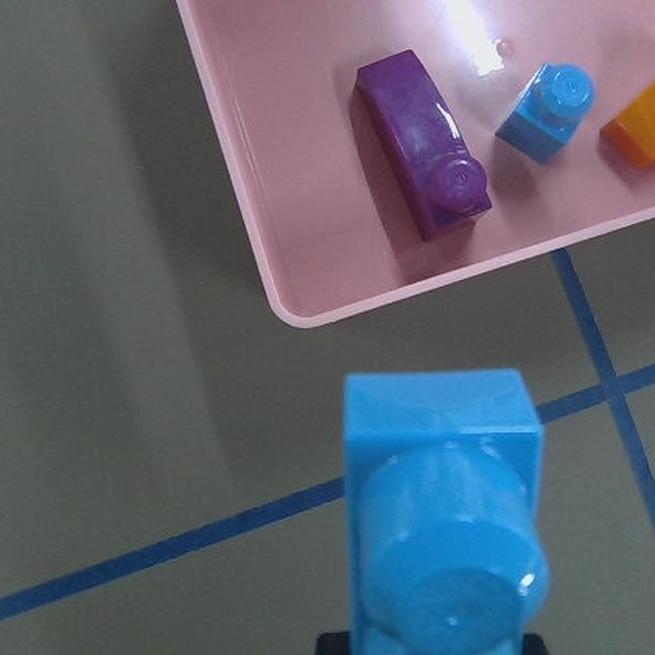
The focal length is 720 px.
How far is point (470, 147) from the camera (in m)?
0.395
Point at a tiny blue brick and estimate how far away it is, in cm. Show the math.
Location: (557, 98)
Endpoints: (522, 91), (576, 126)
Span in pixels = √((576 - 522)² + (126 - 91)²) = 64 px
Actual span ≈ 3.2 cm
Depth = focal length · actual span / span in pixels = 720 · 3.2 / 64 = 36.0 cm
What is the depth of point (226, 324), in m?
0.372
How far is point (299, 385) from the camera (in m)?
0.372
